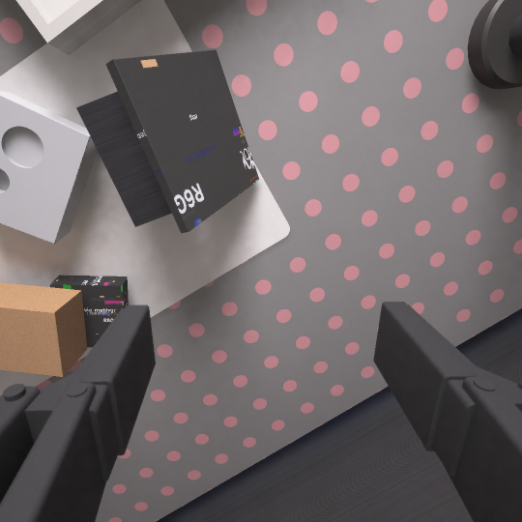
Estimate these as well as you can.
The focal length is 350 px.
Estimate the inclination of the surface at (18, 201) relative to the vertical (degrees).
90 deg.
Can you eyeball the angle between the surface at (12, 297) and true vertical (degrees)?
0 deg.
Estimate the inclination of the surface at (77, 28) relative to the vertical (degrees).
0 deg.
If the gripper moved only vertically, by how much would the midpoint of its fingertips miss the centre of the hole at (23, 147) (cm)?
18.1 cm.
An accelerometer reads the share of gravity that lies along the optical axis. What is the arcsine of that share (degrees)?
67 deg.
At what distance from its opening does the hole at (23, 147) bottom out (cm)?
0.6 cm.
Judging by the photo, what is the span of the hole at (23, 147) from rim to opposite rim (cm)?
3.4 cm.
